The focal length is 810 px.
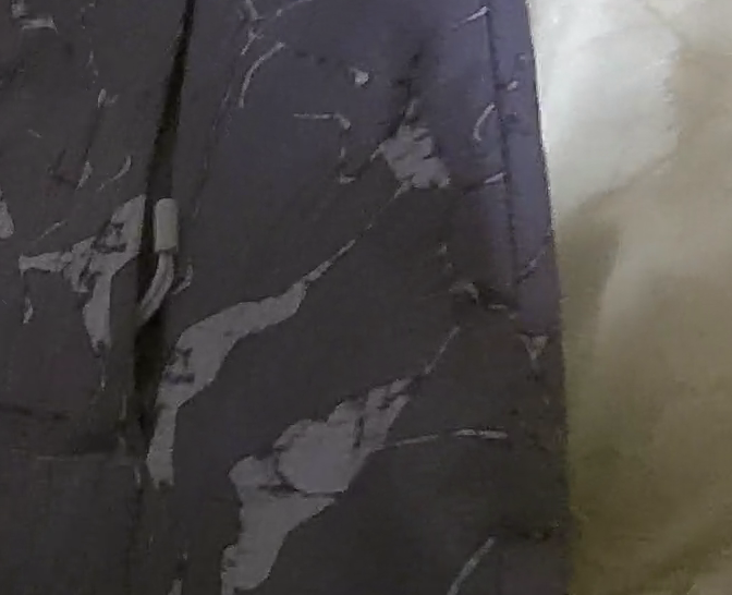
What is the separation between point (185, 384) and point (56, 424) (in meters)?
0.028

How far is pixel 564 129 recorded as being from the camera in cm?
15.8

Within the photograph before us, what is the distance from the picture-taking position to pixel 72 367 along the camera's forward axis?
5.88 inches

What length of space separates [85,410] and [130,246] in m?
0.035

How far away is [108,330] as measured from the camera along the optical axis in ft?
0.496

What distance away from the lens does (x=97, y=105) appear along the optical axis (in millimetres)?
176

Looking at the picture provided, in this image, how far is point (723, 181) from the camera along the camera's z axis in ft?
0.483

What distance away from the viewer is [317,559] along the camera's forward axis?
126mm

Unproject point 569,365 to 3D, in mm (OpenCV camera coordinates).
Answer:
(36, 11, 138)

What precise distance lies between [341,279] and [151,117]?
61 millimetres

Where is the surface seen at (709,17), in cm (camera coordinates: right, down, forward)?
(8.1, -6.4, 16.7)

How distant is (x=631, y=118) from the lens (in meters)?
0.156

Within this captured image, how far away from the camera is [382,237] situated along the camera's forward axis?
5.86 inches

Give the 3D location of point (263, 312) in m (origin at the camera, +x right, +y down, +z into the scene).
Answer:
(-0.019, 0.003, 0.146)

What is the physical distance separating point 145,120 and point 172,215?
0.027 metres

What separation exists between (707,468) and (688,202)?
0.162 ft

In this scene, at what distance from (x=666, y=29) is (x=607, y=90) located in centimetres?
2.5

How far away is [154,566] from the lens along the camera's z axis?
5.14 inches
